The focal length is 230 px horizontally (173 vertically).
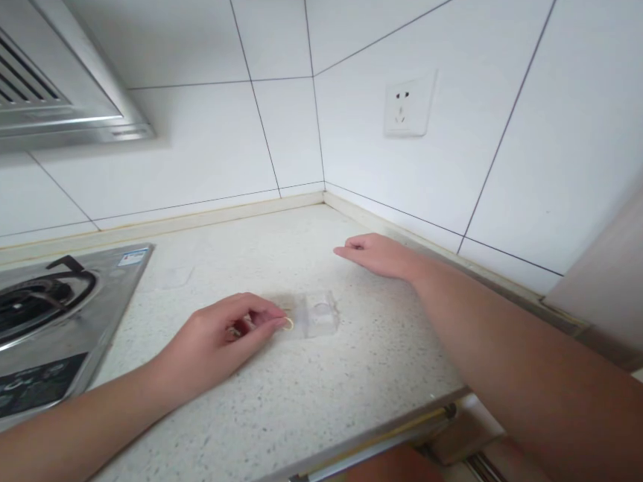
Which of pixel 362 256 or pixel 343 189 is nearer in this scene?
pixel 362 256

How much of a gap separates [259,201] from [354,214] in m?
0.271

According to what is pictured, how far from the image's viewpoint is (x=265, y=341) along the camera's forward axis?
0.221 m

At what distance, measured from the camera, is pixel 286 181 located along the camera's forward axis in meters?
0.619

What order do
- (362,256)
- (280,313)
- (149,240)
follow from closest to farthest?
(280,313) → (362,256) → (149,240)

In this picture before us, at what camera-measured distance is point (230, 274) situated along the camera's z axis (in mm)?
391

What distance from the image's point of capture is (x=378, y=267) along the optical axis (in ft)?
1.045

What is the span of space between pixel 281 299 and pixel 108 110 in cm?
51.5

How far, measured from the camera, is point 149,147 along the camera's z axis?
0.467m

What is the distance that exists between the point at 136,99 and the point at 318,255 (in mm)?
500

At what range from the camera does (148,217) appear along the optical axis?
1.832 ft

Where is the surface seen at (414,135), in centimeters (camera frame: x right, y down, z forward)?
(12.1, -18.2, 30.8)

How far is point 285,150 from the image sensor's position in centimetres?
56.8

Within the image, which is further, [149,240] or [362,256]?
[149,240]

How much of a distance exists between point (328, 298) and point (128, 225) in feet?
1.837

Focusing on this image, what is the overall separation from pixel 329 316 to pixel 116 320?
0.300m

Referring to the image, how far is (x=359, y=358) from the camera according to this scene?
243 mm

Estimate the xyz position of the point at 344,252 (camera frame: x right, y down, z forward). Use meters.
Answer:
(0.033, 0.023, 0.349)

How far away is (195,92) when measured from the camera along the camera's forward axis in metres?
0.428

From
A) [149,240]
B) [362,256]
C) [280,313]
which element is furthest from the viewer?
[149,240]

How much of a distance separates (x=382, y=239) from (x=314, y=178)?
0.400 meters

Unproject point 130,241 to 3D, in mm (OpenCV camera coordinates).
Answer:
(-470, 1, 543)
